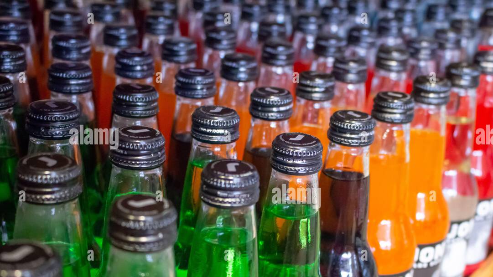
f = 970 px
1. Width of the black bottle cap at pixel (142, 223) please. In inches, please. Digits only.
1.2
2. Please tell me the depth of the glass bottle at pixel (347, 248) as seen from the camera. In inches, please. Digits only.
24.4
